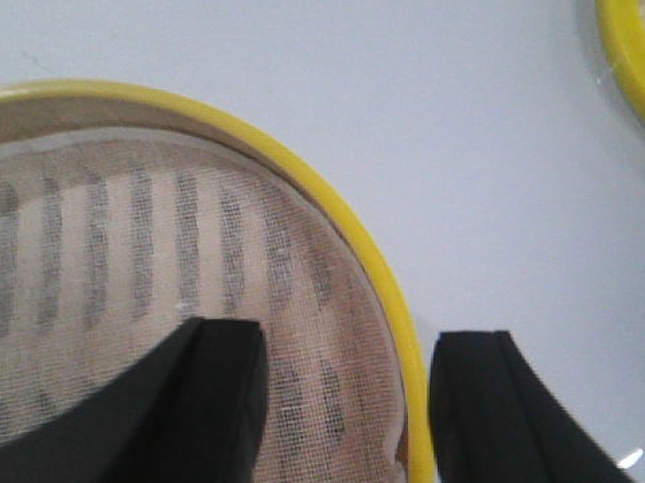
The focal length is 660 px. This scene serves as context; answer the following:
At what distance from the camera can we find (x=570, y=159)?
1.096ft

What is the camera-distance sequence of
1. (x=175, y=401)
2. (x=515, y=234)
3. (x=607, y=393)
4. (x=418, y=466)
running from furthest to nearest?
(x=515, y=234)
(x=607, y=393)
(x=418, y=466)
(x=175, y=401)

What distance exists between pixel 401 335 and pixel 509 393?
136 mm

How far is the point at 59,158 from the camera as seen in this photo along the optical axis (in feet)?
0.792

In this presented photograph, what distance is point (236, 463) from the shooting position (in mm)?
84

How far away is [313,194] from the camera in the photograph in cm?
23.9

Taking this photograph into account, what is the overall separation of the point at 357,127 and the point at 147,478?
0.918 feet

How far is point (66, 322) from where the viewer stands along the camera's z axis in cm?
23.1

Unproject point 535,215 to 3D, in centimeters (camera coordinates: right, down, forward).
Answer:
(10.7, -1.3, 32.7)

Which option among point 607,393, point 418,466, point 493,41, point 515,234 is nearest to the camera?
point 418,466

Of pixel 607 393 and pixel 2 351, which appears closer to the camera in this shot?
pixel 2 351

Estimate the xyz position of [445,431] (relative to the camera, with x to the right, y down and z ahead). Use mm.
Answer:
(18, 27, 96)

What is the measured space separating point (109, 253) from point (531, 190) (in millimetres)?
206

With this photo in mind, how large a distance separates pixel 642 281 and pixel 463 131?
11.5 centimetres

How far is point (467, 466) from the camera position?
8.2cm

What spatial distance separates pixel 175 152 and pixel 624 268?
21.9cm

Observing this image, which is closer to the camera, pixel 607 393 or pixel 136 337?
pixel 136 337

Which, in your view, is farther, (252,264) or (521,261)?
(521,261)

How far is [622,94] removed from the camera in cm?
34.1

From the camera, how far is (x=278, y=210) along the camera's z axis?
243 mm

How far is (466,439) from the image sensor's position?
3.36 inches

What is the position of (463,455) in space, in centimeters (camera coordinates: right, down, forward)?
(1.8, 2.7, 8.5)

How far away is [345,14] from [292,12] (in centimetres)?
2.9
